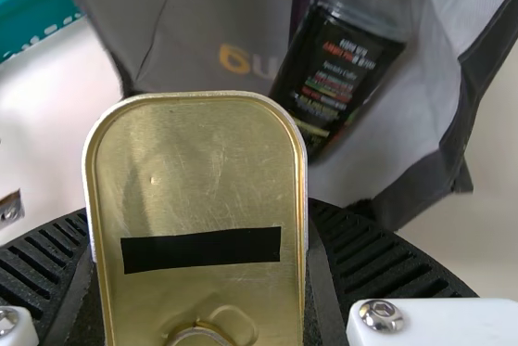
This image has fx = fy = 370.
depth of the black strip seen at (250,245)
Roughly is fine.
About 9 centimetres from the camera.
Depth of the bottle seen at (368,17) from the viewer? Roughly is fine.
Maybe 21 centimetres.
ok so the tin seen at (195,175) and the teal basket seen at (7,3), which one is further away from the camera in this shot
The teal basket is further.
